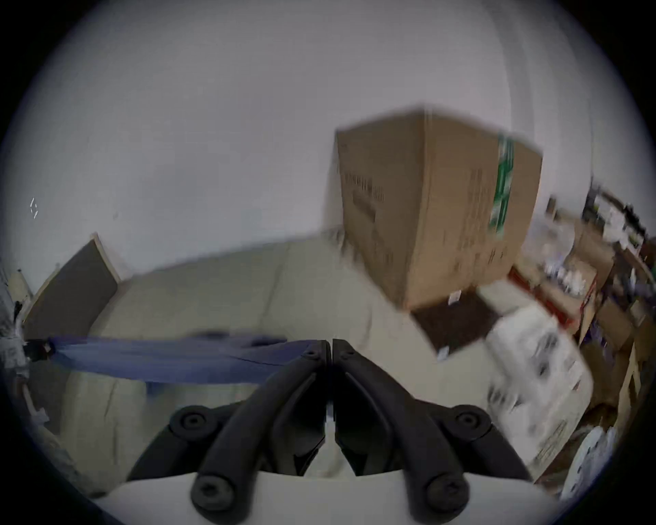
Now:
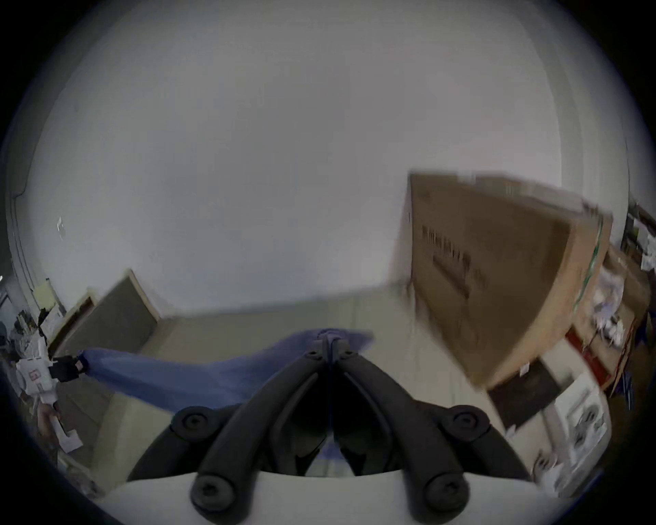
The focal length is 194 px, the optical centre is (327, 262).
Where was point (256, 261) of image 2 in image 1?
[204, 211]
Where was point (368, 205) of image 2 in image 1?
[299, 157]
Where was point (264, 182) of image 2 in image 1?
[213, 140]
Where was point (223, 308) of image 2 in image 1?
[176, 261]
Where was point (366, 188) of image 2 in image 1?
[297, 143]
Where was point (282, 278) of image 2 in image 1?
[226, 226]
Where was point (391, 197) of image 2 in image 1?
[319, 150]
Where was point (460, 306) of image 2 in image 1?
[372, 228]
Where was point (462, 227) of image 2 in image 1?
[364, 157]
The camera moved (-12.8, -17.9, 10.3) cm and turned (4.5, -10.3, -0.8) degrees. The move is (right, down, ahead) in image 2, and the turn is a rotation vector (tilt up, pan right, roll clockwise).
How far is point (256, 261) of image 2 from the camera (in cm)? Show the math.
In image 1: (204, 211)
Lens distortion: too large to triangulate
Estimated depth ≈ 77.6 cm
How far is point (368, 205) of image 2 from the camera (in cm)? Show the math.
In image 1: (299, 157)
Lens distortion: too large to triangulate
Estimated depth ≈ 69.6 cm
